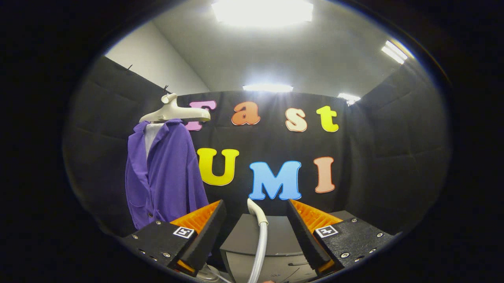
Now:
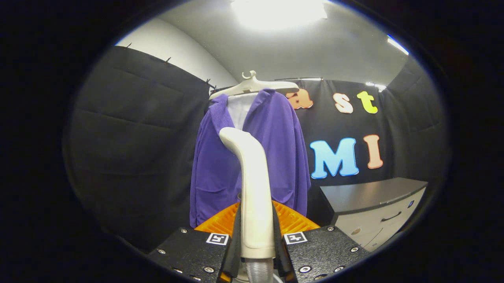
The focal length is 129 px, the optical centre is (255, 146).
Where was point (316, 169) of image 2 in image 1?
[254, 190]
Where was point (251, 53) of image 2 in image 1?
[222, 57]
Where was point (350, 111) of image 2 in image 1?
[303, 129]
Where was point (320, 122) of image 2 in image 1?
[263, 141]
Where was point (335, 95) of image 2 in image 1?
[289, 110]
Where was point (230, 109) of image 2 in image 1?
[146, 138]
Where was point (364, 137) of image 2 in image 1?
[314, 159]
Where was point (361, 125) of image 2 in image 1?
[313, 145]
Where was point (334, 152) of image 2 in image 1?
[275, 175]
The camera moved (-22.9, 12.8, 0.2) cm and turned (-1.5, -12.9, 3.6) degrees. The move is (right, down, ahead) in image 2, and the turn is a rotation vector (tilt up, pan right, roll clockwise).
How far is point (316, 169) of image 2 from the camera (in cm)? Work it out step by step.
Match in image 1: (254, 190)
Lens distortion: too large to triangulate
Depth by eye ≈ 78.4 cm
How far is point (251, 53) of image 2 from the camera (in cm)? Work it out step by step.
Match in image 1: (222, 57)
Lens distortion: too large to triangulate
Depth by eye ≈ 171.8 cm
